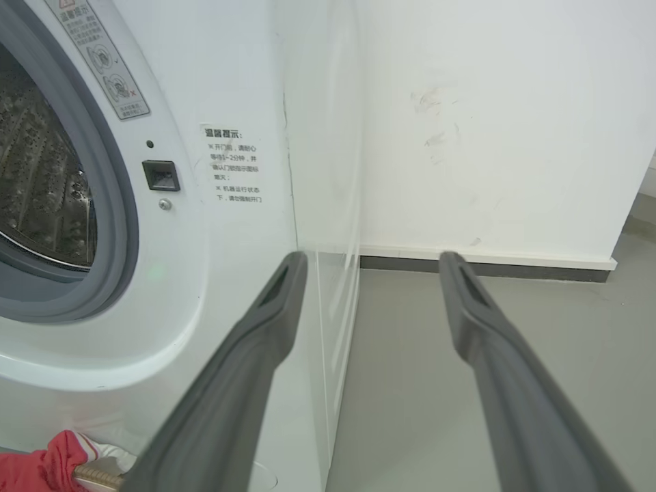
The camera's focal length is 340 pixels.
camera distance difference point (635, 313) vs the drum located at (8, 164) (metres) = 0.152
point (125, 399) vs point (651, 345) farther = point (651, 345)
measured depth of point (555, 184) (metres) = 0.744
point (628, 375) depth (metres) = 0.600
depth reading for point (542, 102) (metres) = 0.673
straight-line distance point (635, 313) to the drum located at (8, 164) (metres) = 1.320
